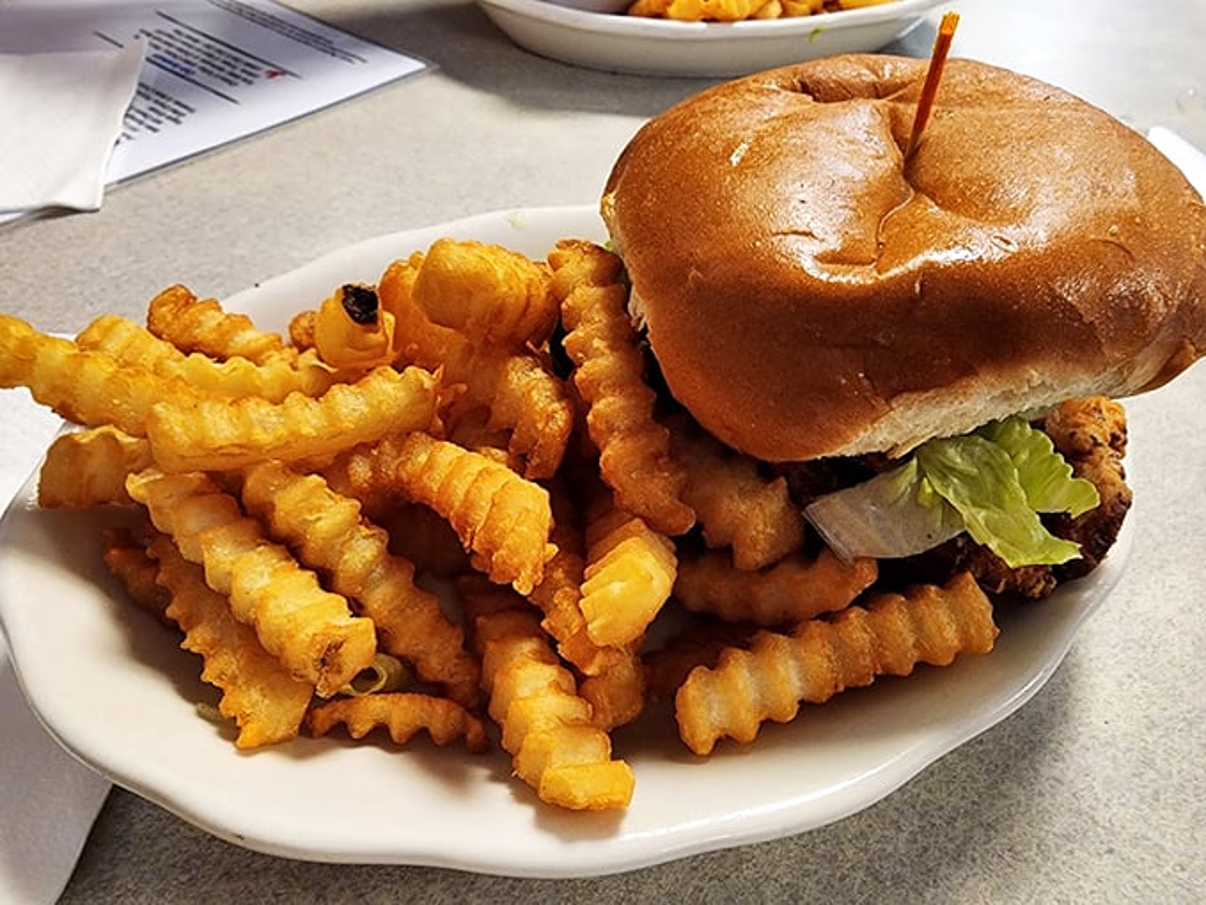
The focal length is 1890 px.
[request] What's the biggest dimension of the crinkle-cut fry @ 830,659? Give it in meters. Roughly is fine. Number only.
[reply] 0.06
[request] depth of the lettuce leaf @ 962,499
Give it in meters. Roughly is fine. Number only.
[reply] 0.37
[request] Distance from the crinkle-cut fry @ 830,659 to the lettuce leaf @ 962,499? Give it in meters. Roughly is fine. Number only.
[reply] 0.04
